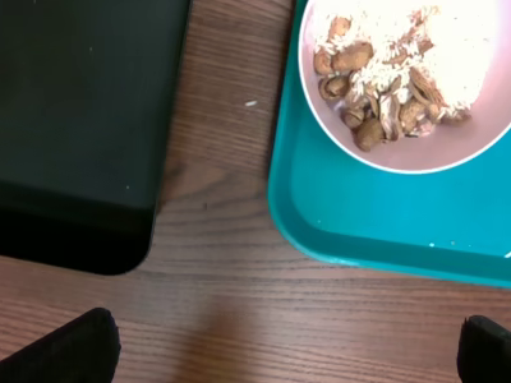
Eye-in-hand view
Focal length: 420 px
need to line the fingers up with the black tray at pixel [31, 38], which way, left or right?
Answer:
Looks like left.
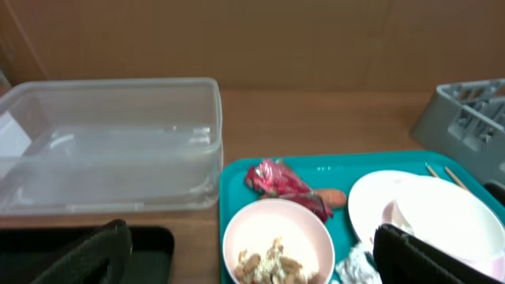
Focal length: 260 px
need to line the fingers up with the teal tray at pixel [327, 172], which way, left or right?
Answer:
Looks like right.
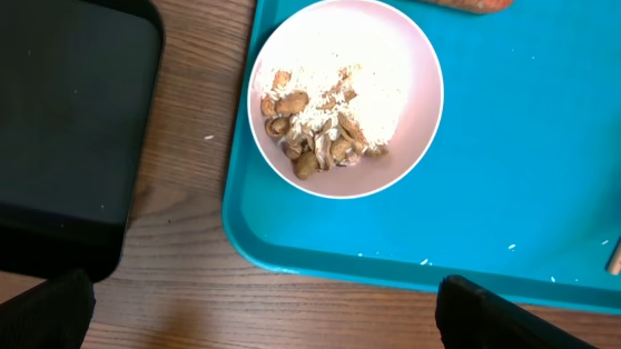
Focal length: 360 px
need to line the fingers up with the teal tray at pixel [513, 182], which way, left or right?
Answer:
Looks like right.
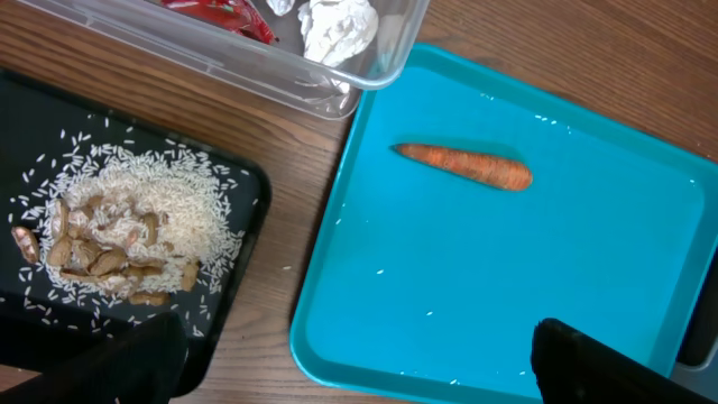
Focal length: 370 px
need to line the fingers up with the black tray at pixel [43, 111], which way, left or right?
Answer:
Looks like left.
